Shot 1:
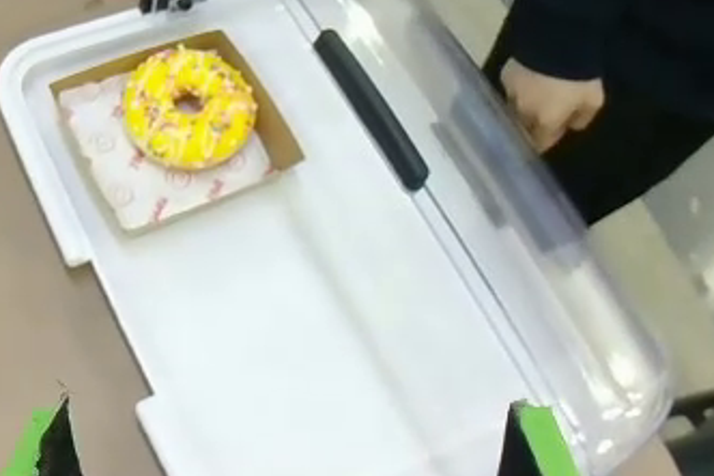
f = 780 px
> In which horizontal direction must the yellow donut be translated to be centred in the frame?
Right
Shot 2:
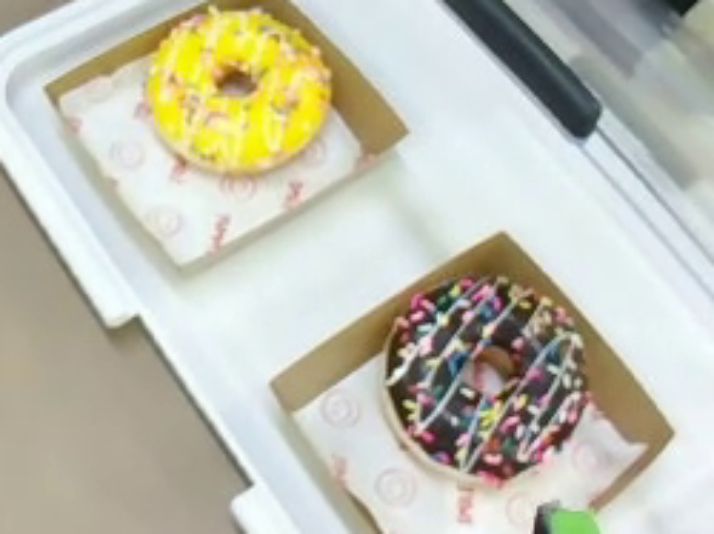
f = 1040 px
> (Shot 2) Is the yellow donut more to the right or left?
Left
